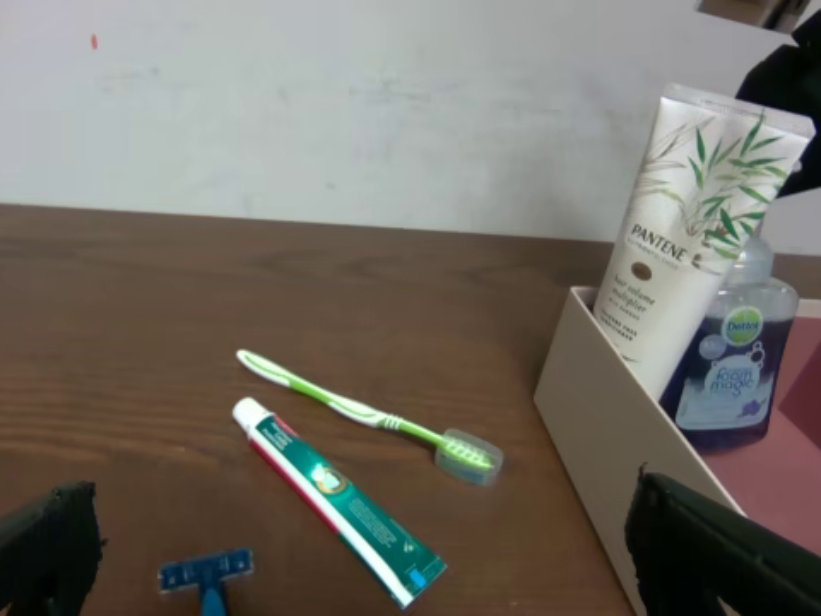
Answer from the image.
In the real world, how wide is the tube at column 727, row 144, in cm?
Just about 5.6 cm.
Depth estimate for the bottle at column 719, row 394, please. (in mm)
I'd estimate 314 mm.
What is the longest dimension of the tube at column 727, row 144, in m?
It measures roughly 0.128 m.
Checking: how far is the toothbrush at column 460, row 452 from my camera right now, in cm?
Maybe 32.0 cm.
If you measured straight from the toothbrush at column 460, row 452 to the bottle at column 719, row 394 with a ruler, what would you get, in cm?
Around 15.0 cm, point to point.
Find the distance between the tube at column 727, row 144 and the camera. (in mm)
It's roughly 247 mm from the lens.
